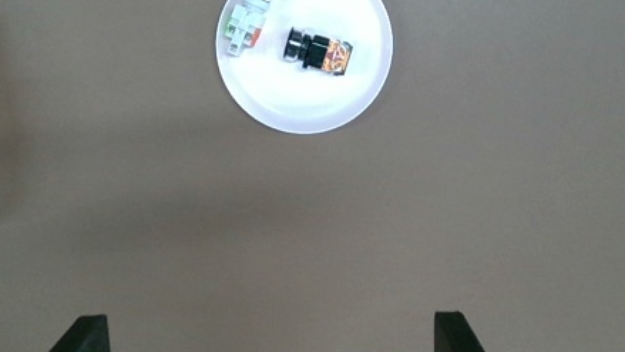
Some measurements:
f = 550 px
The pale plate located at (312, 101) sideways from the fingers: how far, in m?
0.02 m right
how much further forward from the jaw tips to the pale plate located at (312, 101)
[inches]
17 in
